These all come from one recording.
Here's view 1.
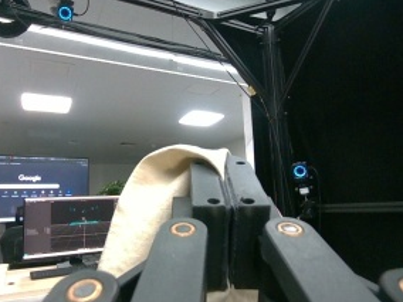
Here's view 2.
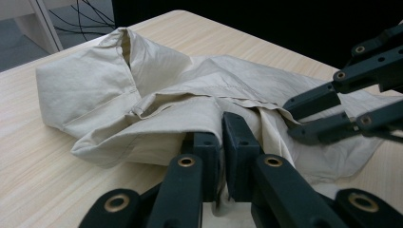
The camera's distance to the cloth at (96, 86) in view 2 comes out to 0.19 metres.
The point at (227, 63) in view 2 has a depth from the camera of 0.24 metres.
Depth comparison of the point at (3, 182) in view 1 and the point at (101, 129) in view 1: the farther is the point at (101, 129) in view 1.
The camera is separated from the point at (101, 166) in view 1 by 6.63 metres.
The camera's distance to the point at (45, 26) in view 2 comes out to 1.28 metres.
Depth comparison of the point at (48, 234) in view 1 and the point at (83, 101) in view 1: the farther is the point at (83, 101) in view 1.
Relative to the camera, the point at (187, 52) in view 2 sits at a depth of 0.36 metres.
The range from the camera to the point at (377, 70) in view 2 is 0.14 metres.
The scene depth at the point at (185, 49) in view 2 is 0.37 metres.
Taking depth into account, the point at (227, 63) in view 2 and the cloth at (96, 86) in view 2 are 0.14 metres apart.
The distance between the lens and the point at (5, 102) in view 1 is 4.07 metres.
